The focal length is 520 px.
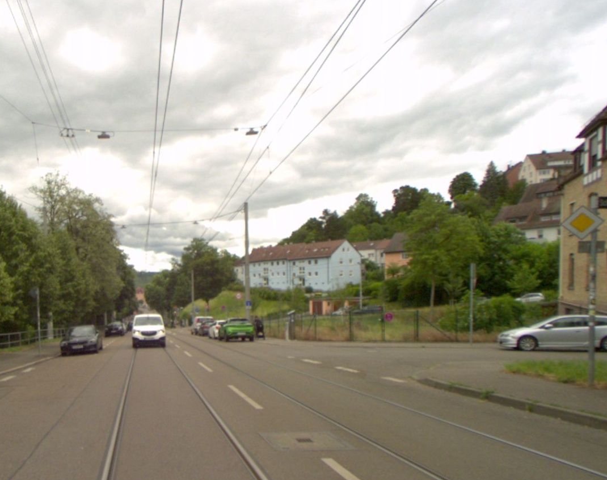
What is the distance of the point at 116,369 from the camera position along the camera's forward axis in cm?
1522

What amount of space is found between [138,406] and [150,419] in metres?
0.85

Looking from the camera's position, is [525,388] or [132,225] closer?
[525,388]

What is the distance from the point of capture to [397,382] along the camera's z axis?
13819mm

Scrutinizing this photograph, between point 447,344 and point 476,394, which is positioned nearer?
point 476,394

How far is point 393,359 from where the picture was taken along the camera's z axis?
814 inches

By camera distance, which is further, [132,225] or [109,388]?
[132,225]

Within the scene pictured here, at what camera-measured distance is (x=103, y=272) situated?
166 ft

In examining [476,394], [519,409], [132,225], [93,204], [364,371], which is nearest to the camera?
[519,409]

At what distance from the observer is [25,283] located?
85.3ft

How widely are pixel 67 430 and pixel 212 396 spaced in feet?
13.2

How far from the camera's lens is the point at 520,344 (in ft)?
77.5

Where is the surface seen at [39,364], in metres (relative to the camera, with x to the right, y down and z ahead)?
(-10.64, 4.90, 18.65)

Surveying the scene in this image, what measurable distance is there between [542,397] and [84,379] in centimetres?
1030

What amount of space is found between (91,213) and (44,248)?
71.7 ft

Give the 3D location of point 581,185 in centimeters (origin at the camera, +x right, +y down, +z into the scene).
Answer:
(1427, -256, 3558)

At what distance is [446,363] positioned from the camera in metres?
19.2

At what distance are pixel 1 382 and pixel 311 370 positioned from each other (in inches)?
375

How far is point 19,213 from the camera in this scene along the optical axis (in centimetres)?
2730

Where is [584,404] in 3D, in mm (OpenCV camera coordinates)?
(4208, 2701, 9690)

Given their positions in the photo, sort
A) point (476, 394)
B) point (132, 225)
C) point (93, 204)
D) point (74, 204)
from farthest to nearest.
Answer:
point (93, 204) → point (74, 204) → point (132, 225) → point (476, 394)

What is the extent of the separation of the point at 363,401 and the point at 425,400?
1224 millimetres

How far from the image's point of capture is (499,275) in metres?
83.0
